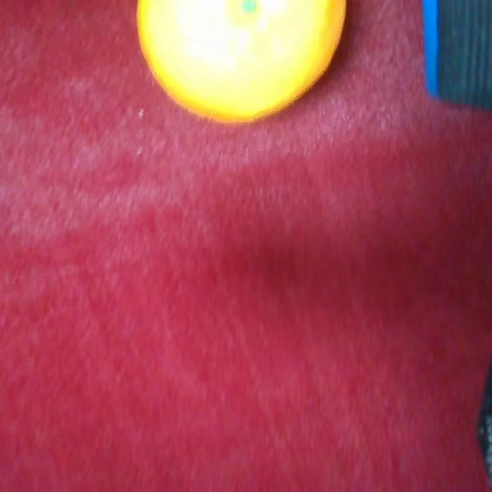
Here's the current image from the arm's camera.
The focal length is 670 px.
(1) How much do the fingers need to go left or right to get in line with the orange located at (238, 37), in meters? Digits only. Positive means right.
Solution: +0.012
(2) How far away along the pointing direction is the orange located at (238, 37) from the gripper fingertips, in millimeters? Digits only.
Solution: 122
